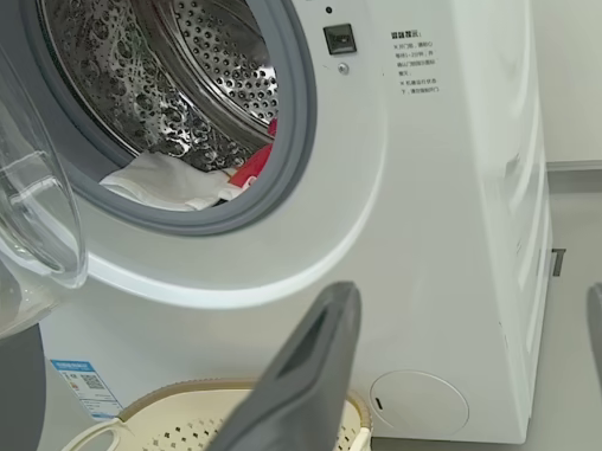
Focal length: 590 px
Question: How far is pixel (192,107) from where the picture was taken? Tell me briefly.
Answer: I'd estimate 78.5 centimeters.

Question: Relative to the camera, is pixel (127,133) farther off than pixel (379,327)? (yes/no)
Answer: Yes

Question: how far away is pixel (70,66) from the camera in this shot
Tell me briefly.
Answer: It's roughly 70.2 centimeters from the lens.

Question: what's the real distance pixel (127,133) to pixel (211,411)
Tell me briefly.
Answer: About 32.5 centimeters, straight-line.

Question: depth of pixel (424,305)
Tell me briefly.
Answer: Approximately 55.4 centimeters.

Question: Can you tell if pixel (211,411) is closer to the camera than pixel (467,128)? (yes/no)
Answer: No

Question: Measure how far pixel (467,128) and pixel (379,327) are from each other. Tell me briefly.
Answer: The distance is about 23.2 centimeters.

